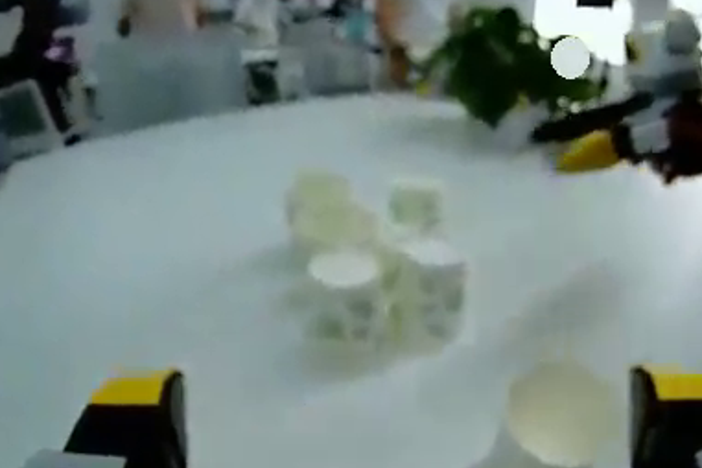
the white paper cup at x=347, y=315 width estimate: 2.0 in.
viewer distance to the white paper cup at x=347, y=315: 10.5 in.
